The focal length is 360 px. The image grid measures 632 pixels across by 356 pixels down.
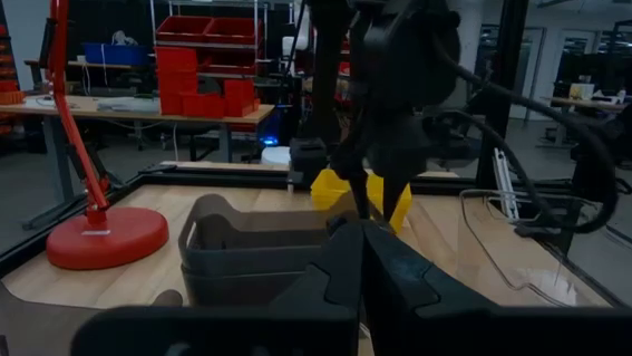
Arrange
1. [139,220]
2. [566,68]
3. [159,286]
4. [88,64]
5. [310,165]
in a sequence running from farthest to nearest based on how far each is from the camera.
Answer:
1. [566,68]
2. [88,64]
3. [310,165]
4. [139,220]
5. [159,286]

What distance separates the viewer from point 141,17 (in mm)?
4179

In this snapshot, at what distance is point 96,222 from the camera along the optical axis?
20.34 inches

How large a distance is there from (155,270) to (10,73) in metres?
5.152

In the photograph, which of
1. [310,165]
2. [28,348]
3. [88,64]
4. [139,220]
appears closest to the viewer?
[28,348]

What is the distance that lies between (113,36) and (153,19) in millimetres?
509

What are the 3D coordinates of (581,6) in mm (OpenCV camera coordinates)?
(3321, -2149, 4312)

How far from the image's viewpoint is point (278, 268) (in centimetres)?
31.7

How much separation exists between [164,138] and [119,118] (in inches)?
64.64

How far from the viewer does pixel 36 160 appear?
3830 millimetres

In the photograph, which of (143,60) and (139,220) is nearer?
(139,220)

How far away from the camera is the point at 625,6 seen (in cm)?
426.2

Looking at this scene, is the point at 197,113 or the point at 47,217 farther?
the point at 47,217

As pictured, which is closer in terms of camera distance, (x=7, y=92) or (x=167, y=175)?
(x=167, y=175)

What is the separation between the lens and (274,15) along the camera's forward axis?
3973 millimetres

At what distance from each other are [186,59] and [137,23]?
2.625 m

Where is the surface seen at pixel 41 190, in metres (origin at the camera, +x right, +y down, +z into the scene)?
(-2.270, 0.102, 3.073)

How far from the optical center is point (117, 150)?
3.754m

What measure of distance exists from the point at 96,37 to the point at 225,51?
183.9 cm

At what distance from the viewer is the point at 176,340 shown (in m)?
0.035

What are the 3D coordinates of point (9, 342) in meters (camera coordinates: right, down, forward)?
(-0.265, 0.142, 0.324)

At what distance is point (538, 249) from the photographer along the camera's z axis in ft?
1.797

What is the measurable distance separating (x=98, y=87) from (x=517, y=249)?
4122mm
